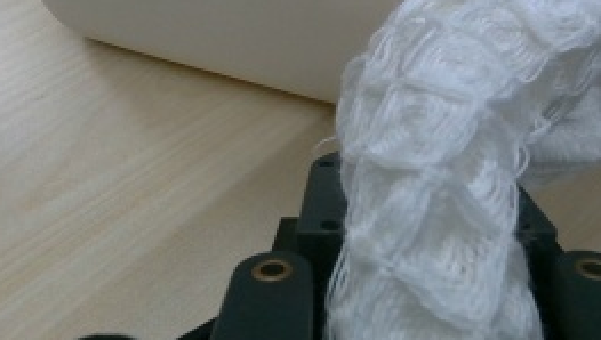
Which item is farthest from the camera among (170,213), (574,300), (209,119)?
(209,119)

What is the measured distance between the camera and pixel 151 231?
0.205 meters

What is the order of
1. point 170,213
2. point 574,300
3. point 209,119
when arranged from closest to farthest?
point 574,300 → point 170,213 → point 209,119

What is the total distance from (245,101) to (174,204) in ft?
0.197

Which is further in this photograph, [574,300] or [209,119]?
[209,119]

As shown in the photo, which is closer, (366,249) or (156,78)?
(366,249)

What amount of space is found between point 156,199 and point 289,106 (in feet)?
0.235

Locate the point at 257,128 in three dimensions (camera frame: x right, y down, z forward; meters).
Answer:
(-0.019, -0.019, 0.229)

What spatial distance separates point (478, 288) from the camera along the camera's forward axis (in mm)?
63

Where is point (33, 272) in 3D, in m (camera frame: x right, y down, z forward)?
(-0.099, 0.038, 0.200)

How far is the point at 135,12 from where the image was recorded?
0.223 m

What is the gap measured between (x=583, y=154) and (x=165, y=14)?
17.9cm

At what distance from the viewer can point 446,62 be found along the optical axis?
7.3 cm

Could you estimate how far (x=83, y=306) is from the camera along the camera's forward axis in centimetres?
19.0

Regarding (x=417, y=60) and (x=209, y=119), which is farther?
(x=209, y=119)

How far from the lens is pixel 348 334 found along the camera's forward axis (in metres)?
0.068

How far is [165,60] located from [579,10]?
0.716 feet

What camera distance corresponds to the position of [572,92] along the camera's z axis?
7.7cm

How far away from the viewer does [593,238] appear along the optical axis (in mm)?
184

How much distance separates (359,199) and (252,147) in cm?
15.3

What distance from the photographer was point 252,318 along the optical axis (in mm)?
66

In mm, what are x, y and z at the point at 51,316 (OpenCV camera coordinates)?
(-87, 52, 190)

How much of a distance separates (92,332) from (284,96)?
0.124 meters
